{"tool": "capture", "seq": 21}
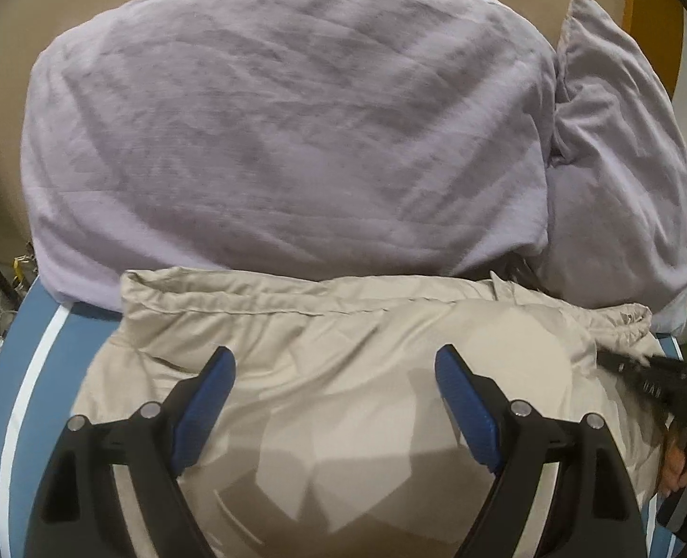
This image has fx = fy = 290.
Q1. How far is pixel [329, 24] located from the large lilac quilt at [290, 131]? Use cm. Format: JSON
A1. {"estimate_cm": 8.2}

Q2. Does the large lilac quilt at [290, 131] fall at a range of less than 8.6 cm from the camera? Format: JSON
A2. {"estimate": false}

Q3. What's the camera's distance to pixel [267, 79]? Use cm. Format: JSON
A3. {"estimate_cm": 15.0}

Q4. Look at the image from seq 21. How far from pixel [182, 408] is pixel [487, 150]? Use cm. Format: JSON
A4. {"estimate_cm": 24.2}

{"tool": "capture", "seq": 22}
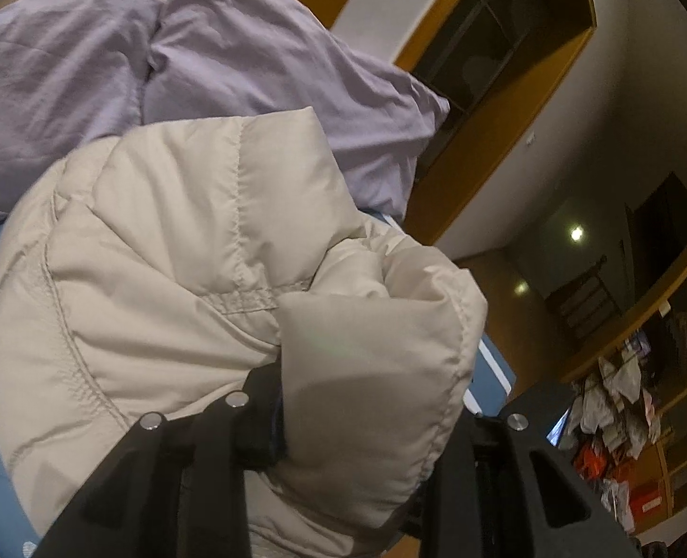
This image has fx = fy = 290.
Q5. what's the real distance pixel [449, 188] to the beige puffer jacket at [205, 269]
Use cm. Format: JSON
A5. {"estimate_cm": 157.0}

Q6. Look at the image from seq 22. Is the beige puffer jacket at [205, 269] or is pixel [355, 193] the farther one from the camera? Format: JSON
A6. {"estimate": "pixel [355, 193]"}

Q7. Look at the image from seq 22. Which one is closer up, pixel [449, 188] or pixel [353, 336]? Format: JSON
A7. {"estimate": "pixel [353, 336]"}

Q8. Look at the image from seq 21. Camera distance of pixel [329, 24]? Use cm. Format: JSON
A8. {"estimate_cm": 13.5}

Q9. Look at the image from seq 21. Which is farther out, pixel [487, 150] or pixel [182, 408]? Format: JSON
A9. {"estimate": "pixel [487, 150]"}

